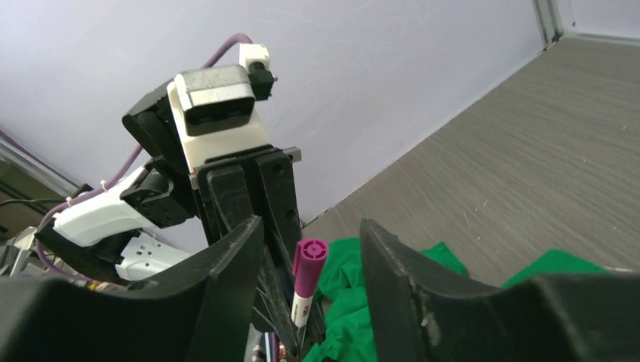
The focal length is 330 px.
What distance is the surface at (389, 246) from the camera at?
1: 14.8 cm
2: 10.4 cm
3: 21.1 cm
4: 7.3 cm
Answer:
2
Work out how far the surface at (619, 240) is from the surface at (124, 226).
1: 100.2 cm
2: 60.0 cm
Answer:
2
Relative to the surface at (124, 226), how far back does the surface at (573, 50) sit?
1: 47.4 cm
2: 219.7 cm
3: 22.0 cm
4: 102.0 cm
Answer:
3
Quick one: the surface at (319, 189) or the surface at (334, 235), which is farther out from the camera?
1: the surface at (334, 235)
2: the surface at (319, 189)
Answer:
2
From the camera's viewpoint, is the surface at (311, 337) closer in than the surface at (619, 240)?
1: No
2: Yes
Answer:
2
How far is the surface at (334, 235) to the surface at (319, 189)?
1: 15.6 cm
2: 10.4 cm
3: 23.4 cm
4: 35.2 cm
Answer:
1
what's the real distance the surface at (311, 337) to the surface at (573, 50)
1: 75.3 cm
2: 299.2 cm
3: 37.7 cm
4: 150.1 cm
Answer:
1
